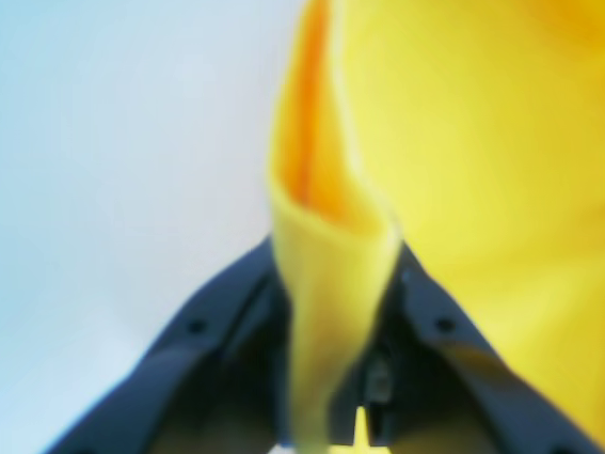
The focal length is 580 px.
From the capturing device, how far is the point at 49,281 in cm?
15.7

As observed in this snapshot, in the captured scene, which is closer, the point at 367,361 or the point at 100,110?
the point at 367,361

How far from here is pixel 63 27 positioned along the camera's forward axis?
17.3cm

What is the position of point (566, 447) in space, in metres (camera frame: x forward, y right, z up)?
(0.061, 0.029, -0.024)

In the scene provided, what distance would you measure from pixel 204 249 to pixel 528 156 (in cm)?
10.1

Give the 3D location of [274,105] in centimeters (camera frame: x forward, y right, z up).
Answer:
(19.1, -0.9, 3.9)

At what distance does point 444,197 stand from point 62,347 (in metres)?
0.113

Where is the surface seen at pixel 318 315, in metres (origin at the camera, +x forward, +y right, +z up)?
(0.095, 0.003, -0.015)

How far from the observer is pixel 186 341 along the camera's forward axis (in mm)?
82

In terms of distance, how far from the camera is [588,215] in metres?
0.172

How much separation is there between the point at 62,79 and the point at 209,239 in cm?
6.0

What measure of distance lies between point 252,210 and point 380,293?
0.092 meters

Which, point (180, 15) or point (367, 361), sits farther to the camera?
point (180, 15)

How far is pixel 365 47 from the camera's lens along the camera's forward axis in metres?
0.173

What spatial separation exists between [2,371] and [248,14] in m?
0.129

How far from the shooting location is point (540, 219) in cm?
17.0

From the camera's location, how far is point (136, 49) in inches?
7.06

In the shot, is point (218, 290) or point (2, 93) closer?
point (218, 290)

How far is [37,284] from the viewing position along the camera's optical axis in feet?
0.510

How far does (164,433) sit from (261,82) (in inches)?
5.66

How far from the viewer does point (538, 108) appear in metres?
0.174
